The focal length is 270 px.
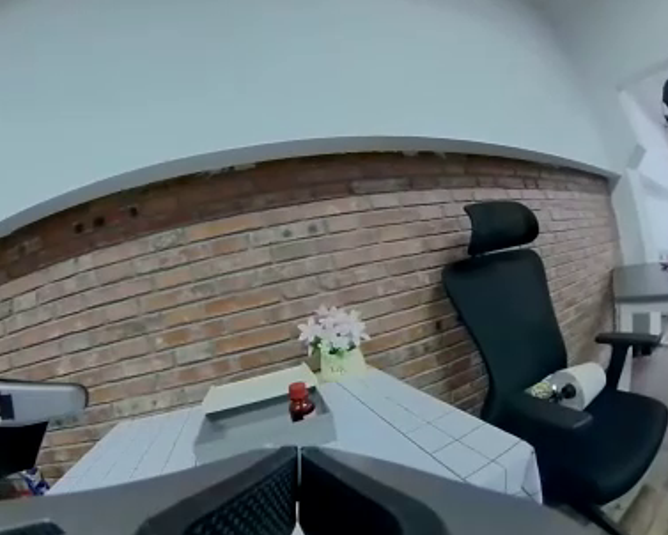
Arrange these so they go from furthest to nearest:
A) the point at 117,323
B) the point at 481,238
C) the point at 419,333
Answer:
the point at 419,333, the point at 481,238, the point at 117,323

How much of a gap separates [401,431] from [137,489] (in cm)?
43.5

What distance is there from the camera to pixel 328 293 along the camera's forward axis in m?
0.850

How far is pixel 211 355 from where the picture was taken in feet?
2.331

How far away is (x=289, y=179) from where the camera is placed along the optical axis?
86.7 centimetres

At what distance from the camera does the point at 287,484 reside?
0.262 feet

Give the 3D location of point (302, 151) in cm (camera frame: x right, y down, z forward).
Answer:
(-9.1, -36.0, 81.6)

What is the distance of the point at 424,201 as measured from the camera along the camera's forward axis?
101.9 centimetres

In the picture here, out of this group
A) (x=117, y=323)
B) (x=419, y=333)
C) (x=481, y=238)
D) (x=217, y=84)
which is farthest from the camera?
(x=419, y=333)

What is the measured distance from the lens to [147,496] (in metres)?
0.045

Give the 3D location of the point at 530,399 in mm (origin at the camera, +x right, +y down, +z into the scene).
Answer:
(527, 315, 578)

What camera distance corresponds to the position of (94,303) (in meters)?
0.622

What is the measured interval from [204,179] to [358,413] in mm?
790

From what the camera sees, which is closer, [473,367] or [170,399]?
[170,399]

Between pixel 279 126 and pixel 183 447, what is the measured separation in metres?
0.848

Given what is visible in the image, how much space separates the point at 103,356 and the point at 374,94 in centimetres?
120.3

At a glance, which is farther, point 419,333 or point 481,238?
point 419,333

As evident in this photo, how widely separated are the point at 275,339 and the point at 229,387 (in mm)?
240

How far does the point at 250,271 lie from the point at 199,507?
2.536 feet

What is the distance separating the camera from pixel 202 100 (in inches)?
26.69

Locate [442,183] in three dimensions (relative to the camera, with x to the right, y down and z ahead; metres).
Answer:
(0.429, -0.341, 1.061)

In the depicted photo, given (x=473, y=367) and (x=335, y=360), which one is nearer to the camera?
(x=335, y=360)

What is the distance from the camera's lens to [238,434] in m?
0.445
